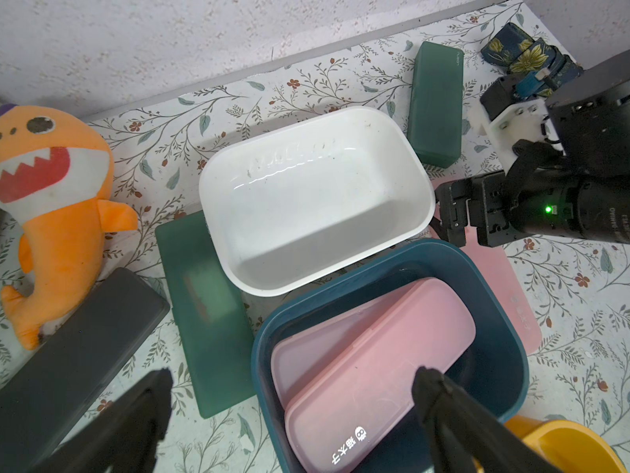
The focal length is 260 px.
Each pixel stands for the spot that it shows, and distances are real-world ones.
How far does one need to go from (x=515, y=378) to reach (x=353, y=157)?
0.284 m

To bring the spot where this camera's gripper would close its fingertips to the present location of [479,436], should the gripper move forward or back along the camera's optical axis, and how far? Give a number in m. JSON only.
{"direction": "back", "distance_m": 0.033}

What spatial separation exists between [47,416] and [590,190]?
47.8 cm

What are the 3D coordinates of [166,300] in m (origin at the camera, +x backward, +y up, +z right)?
(-0.290, -0.068, -0.169)

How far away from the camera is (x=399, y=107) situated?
1.336ft

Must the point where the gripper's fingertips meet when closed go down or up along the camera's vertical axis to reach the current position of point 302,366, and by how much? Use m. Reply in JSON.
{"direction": "down", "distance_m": 0.073}

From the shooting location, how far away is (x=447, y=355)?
0.280m

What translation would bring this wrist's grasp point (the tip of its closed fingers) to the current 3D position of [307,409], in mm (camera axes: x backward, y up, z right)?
(-142, -95, -2)

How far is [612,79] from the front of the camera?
0.168 meters

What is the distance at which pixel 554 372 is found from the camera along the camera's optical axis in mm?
321

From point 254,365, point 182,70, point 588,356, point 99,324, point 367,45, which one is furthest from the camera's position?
point 367,45

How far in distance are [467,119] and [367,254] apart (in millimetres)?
287

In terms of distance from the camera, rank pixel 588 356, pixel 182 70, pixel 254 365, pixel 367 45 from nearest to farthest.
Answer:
pixel 254 365
pixel 588 356
pixel 182 70
pixel 367 45

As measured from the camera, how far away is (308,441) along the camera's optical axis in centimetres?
22.8

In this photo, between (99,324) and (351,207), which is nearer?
(99,324)

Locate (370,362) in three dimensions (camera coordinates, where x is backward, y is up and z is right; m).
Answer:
(-0.266, -0.117, 0.054)

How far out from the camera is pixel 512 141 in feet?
0.865

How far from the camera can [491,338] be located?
29.1 cm

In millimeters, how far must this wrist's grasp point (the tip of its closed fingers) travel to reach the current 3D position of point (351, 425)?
183

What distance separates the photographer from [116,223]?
0.272m

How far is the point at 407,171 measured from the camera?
0.328 m

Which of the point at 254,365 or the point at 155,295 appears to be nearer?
the point at 254,365

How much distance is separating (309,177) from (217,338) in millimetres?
210

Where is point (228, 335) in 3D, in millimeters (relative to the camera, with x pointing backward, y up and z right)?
(-271, -96, -91)

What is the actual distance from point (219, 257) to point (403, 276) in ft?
0.693

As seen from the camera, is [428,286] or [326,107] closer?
[428,286]

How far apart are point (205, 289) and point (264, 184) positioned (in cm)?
14.0
